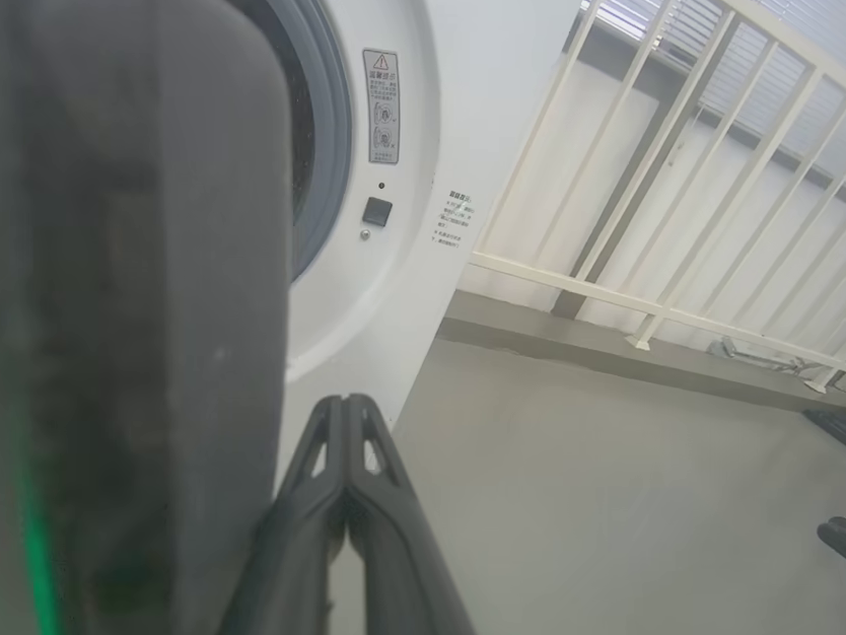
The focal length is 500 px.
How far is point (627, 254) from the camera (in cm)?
136.7
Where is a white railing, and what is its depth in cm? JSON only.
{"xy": [816, 307], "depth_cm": 146.3}
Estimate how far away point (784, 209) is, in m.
1.29
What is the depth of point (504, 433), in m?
1.04
